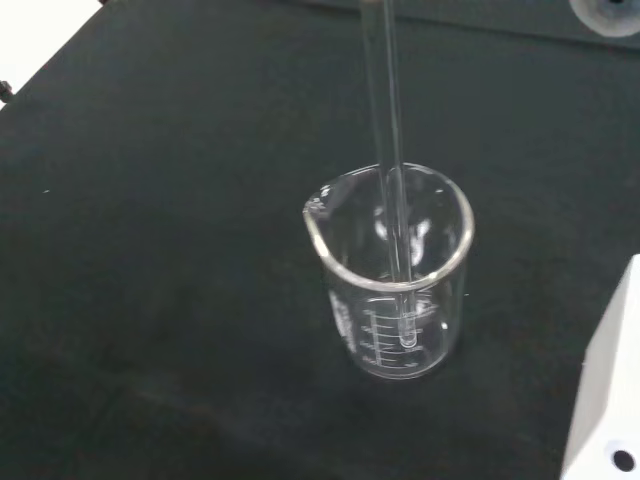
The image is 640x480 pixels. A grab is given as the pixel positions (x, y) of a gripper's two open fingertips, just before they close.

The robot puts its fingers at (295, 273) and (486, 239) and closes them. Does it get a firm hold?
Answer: Yes

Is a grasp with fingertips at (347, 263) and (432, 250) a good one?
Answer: No

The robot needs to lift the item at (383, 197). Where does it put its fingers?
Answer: [[291, 264], [489, 250]]

